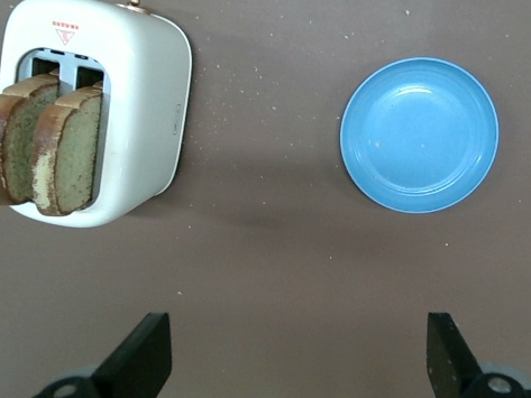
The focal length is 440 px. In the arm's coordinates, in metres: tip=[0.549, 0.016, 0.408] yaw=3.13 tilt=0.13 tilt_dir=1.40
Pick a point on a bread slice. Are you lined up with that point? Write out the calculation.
Bread slice: pixel (11, 112)
Where the gripper would land: (326, 136)
Error right in the picture ≈ -0.244 m
Error up in the picture ≈ 0.061 m
Picture right, in the arm's axes = (cos(yaw), sin(yaw)) = (cos(3.13), sin(3.13)) = (-1.000, 0.012)
Picture up, in the arm's axes = (-sin(yaw), cos(yaw)) = (-0.012, -1.000)
Move = error right × picture right + error up × picture up = -0.244 × (-1.000, 0.012) + 0.061 × (-0.012, -1.000) = (0.243, -0.064) m
Goal = tip + move = (0.549, 0.016) + (0.243, -0.064) = (0.792, -0.048) m
Distance to move = √(0.243² + (-0.064)²) = 0.251 m
Lined up (within 0.02 m)? 0.251 ≥ 0.02, so no
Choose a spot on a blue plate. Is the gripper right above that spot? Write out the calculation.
Blue plate: pixel (420, 127)
Where the gripper would land: (326, 136)
Error right in the picture ≈ 0.122 m
Error up in the picture ≈ 0.011 m
Picture right, in the arm's axes = (cos(yaw), sin(yaw)) = (cos(3.13), sin(3.13)) = (-1.000, 0.012)
Picture up, in the arm's axes = (-sin(yaw), cos(yaw)) = (-0.012, -1.000)
Move = error right × picture right + error up × picture up = 0.122 × (-1.000, 0.012) + 0.011 × (-0.012, -1.000) = (-0.122, -0.010) m
Goal = tip + move = (0.549, 0.016) + (-0.122, -0.010) = (0.427, 0.006) m
Distance to move = √((-0.122)² + (-0.010)²) = 0.122 m
Lined up (within 0.02 m)? 0.122 ≥ 0.02, so no
